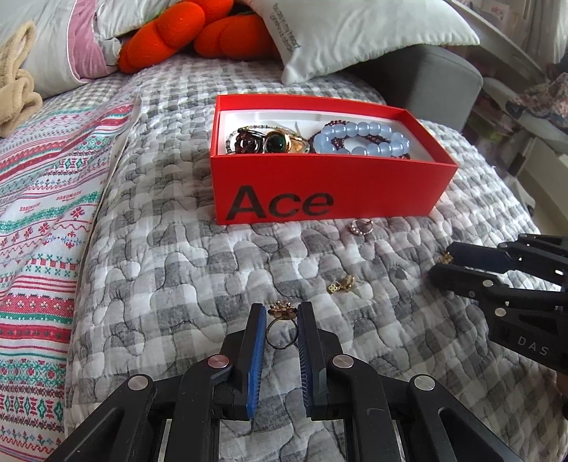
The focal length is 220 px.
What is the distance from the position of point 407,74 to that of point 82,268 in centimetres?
53.1

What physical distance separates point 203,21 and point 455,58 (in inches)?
22.41

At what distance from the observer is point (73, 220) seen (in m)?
0.20

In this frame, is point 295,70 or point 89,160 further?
point 295,70

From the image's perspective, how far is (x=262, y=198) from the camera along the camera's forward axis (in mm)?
163

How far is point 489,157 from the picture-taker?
1103 mm

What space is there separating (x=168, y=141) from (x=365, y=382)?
10.44 inches

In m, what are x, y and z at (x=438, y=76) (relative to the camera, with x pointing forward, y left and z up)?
(0.335, -0.270, 0.284)

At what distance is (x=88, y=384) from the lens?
0.10 meters

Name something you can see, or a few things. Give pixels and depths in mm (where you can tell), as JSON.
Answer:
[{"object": "red box", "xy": [320, 192], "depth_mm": 167}, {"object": "gold flower-topped ring", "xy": [281, 325]}, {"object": "striped blanket", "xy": [39, 199]}, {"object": "grey checked quilt", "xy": [170, 249], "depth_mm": 159}]

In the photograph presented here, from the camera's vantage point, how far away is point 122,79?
524 mm

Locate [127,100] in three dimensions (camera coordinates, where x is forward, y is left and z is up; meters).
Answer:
(0.333, 0.262, 0.230)

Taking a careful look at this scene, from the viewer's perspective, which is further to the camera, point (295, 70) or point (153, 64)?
point (153, 64)

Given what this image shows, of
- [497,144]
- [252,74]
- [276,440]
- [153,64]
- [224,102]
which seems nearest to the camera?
[276,440]

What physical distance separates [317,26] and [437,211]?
35.9 centimetres

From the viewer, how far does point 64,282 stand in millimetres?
179

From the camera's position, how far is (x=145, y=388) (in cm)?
6.1

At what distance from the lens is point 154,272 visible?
0.483ft
